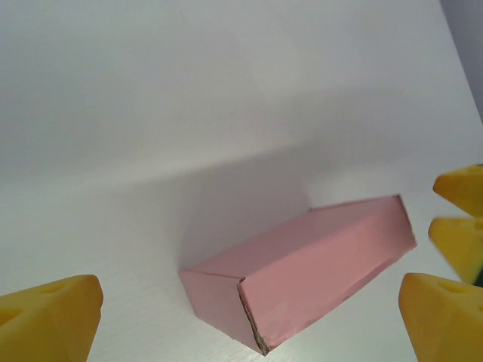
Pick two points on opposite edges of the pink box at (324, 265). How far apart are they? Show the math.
Physical size ≈ 16.4 cm
Edge pixels: (205, 321), (409, 226)
Size in the image = √((409 - 205)² + (321 - 226)²) = 225 px
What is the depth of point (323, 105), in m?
0.36
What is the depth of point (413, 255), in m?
0.38
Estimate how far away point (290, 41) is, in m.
0.35
